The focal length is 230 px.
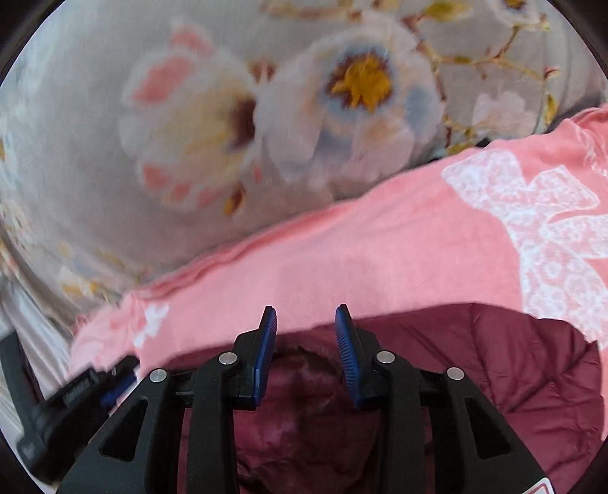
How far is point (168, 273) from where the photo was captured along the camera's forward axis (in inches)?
14.77

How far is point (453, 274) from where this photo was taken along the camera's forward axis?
16.9cm

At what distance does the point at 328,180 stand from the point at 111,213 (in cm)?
30.1

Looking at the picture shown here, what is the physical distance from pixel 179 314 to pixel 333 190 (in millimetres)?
299

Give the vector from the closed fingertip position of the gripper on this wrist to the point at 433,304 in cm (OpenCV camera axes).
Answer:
(9.9, 0.2, 3.4)

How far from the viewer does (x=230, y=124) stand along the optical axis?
18.7cm

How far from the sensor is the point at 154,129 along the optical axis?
0.171 m

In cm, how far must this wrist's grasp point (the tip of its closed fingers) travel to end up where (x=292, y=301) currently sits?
10.5

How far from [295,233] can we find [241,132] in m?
0.146

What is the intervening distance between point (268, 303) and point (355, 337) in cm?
17.0

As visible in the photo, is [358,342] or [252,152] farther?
[252,152]

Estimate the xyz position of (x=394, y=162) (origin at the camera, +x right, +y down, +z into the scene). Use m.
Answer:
(0.112, -0.117, 0.265)

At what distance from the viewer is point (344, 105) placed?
19.6 cm

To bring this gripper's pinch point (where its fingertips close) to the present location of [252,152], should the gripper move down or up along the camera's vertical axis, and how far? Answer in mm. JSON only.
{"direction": "up", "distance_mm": 139}

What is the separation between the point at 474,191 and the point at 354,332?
22.3cm

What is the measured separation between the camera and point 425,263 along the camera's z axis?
0.620 feet

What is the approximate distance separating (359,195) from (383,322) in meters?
0.196

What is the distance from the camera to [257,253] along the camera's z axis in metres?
0.317

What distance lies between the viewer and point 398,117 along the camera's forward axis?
0.216 m

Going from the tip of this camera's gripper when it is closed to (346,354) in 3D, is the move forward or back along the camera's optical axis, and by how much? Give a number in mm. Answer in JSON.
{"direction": "back", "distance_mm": 44}

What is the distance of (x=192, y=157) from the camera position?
204 millimetres

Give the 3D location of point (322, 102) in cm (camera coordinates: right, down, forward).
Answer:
(1.6, -14.5, 18.9)

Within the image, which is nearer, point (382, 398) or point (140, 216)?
point (382, 398)

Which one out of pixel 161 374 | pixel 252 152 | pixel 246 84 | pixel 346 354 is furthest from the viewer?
pixel 252 152

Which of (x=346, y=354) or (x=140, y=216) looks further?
(x=140, y=216)

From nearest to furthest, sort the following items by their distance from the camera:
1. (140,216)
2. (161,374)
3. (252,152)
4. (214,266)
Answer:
(161,374), (252,152), (140,216), (214,266)

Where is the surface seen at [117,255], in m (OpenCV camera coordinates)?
(-0.333, 0.000, 0.320)
